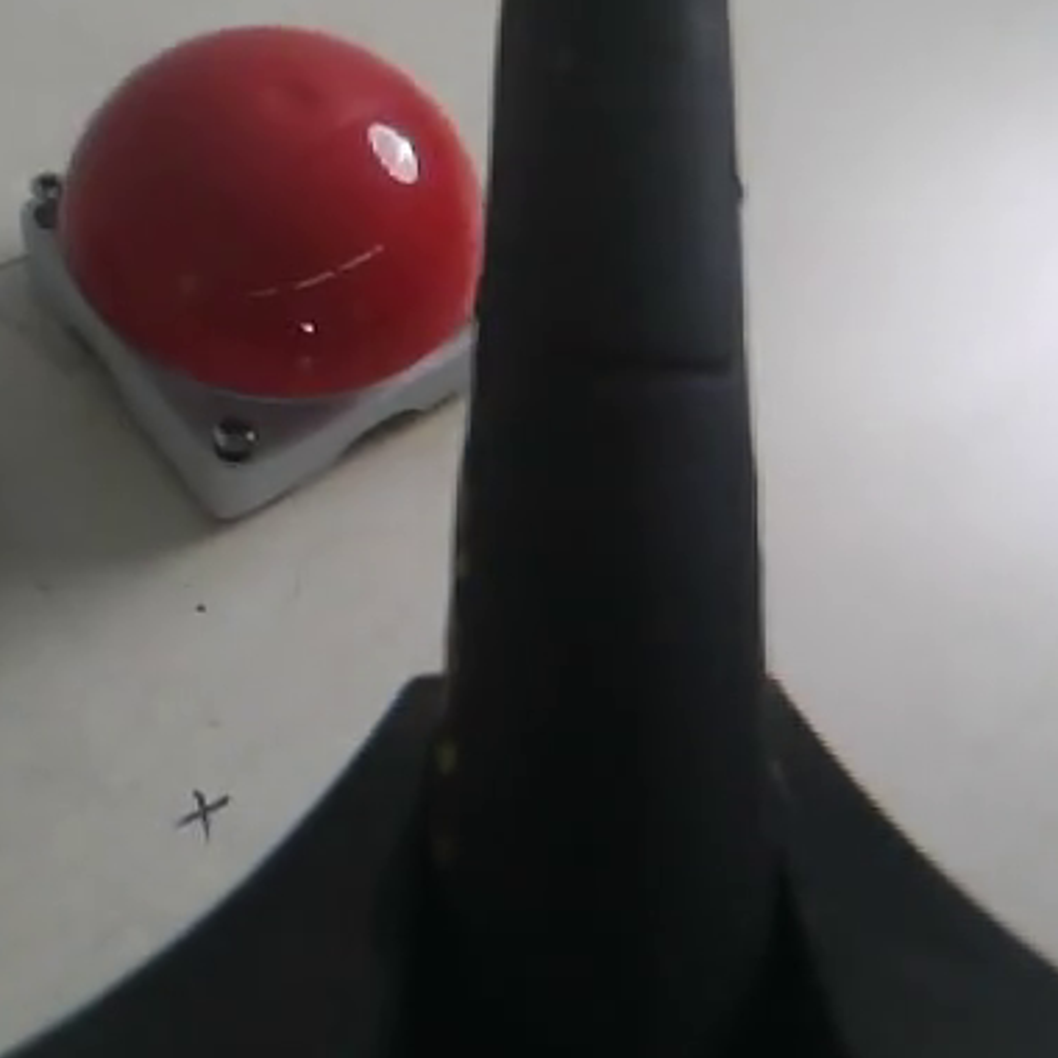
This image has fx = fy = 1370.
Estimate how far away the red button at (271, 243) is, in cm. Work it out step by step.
Actual size: about 7.7 cm
Endpoints: (271, 29), (271, 396)
Size in the image = 396 - 29 = 367 px
Depth = focal length * actual size / size in the image = 1370 * 7.7 / 367 = 28.7 cm
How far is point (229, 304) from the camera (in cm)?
27.4
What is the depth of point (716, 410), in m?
0.088
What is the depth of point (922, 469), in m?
0.375
